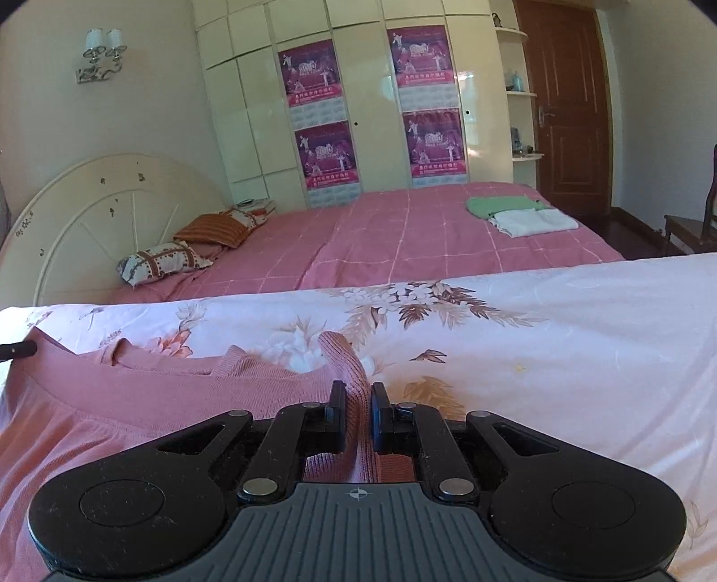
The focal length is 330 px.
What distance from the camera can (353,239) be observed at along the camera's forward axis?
1.178m

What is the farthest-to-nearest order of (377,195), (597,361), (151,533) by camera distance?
(377,195)
(597,361)
(151,533)

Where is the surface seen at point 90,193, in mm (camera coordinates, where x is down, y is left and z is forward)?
(-529, 1214, 1078)

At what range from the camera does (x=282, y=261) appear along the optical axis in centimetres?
127.4

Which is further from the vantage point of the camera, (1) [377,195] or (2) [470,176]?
(2) [470,176]

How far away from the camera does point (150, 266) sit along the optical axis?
119.1 centimetres

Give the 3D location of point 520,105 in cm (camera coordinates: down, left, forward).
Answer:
(-166.5, -129.7, 211.6)

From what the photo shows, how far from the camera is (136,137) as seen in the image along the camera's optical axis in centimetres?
133.7

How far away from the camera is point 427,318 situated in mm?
262

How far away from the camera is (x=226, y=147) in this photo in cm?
218.0

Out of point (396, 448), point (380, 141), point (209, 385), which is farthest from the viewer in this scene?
point (380, 141)

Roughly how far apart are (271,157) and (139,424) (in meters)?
2.412

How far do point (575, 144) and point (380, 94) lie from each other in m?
1.765

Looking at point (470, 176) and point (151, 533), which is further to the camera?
point (470, 176)

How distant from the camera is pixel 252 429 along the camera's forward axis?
8.8 centimetres

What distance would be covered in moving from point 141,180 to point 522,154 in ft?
8.543

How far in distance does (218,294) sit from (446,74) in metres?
1.971

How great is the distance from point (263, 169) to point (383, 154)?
0.885 metres

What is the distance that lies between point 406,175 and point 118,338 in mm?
2182

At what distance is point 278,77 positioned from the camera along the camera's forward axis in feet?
6.164

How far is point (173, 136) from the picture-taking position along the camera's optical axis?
1.643 m

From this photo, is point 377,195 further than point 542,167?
No

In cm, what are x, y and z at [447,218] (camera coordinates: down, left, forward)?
(-35.2, -33.6, 121.9)
